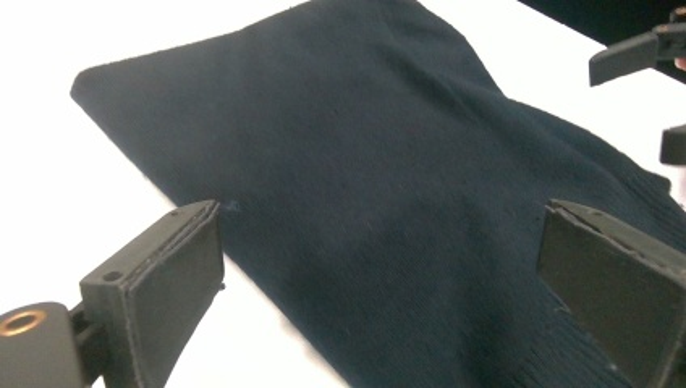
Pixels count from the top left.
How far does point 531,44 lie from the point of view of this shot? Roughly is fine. 36 cm
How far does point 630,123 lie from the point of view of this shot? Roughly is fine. 30 cm
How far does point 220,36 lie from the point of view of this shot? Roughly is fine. 25 cm
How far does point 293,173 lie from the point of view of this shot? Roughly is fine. 20 cm
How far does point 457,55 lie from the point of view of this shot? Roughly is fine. 27 cm
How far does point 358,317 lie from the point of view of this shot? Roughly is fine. 16 cm
